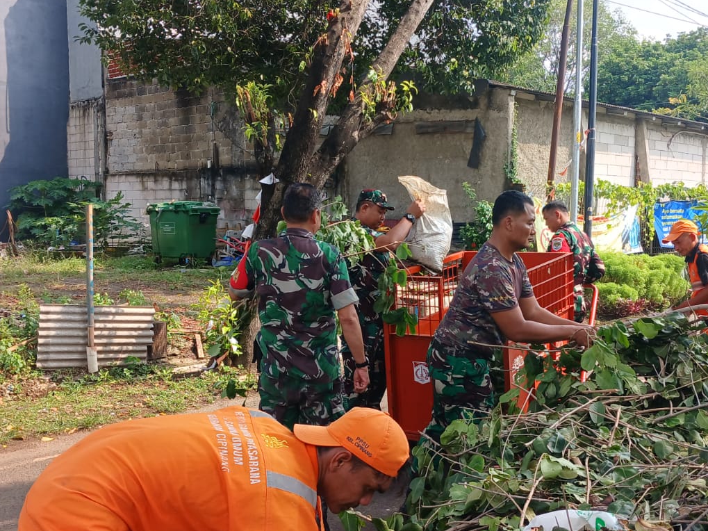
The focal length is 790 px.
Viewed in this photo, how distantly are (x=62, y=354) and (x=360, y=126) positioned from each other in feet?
14.1

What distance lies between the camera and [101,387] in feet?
25.2

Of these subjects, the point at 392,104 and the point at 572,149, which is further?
the point at 572,149

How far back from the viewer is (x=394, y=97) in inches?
397

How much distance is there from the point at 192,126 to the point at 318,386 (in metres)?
14.3

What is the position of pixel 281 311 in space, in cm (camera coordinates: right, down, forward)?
(-37, 24, 413)

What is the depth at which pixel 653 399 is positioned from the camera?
382cm

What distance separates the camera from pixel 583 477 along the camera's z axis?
287 cm

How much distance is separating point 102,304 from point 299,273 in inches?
219

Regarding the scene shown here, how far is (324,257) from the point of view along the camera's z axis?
13.6ft

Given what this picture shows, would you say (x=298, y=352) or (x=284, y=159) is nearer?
(x=298, y=352)

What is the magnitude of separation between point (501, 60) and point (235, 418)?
14183 mm

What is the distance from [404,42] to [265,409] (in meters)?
7.50

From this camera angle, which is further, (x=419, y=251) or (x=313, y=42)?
(x=313, y=42)

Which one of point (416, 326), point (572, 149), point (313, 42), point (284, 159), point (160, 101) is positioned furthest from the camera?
point (160, 101)

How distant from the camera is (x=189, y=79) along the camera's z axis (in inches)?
503

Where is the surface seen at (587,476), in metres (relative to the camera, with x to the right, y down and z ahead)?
(0.83, 0.75, 2.78)

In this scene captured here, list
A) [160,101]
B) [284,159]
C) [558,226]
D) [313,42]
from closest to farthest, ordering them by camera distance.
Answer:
1. [558,226]
2. [284,159]
3. [313,42]
4. [160,101]

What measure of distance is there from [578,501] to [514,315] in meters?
1.29

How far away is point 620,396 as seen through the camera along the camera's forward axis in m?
3.62

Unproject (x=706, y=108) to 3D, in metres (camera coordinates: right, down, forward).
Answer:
(13.67, -6.09, 30.46)

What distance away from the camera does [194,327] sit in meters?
9.21

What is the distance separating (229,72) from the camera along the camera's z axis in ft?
42.5
